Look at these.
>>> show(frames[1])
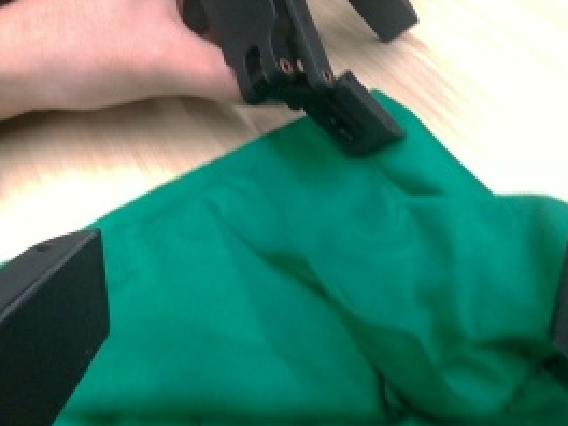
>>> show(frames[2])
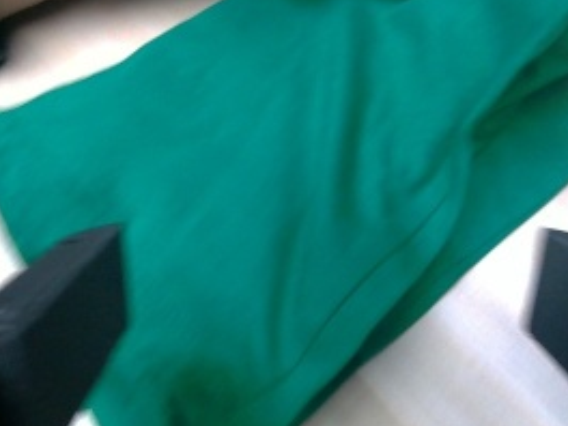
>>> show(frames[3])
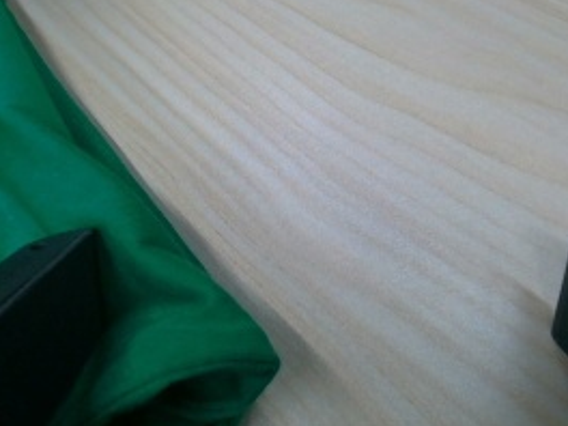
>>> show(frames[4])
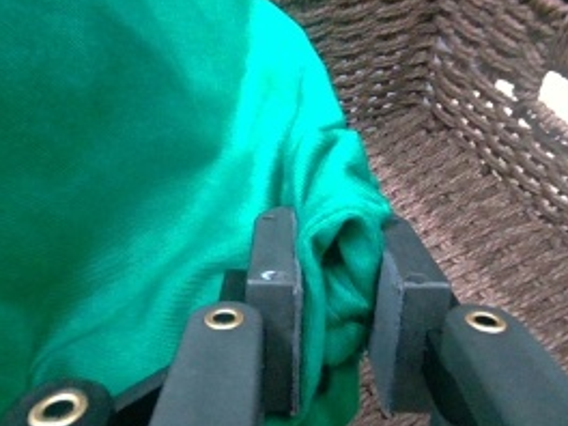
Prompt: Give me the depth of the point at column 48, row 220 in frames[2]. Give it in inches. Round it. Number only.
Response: 7

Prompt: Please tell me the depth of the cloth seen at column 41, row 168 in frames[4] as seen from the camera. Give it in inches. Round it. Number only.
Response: 4

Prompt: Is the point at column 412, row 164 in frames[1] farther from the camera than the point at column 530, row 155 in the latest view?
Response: No

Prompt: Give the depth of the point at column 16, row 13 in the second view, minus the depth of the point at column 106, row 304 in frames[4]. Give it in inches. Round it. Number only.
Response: 6

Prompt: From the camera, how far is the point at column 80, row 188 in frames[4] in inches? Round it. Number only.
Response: 4

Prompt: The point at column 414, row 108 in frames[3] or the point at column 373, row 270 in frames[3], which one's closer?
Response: point at column 373, row 270 in frames[3]

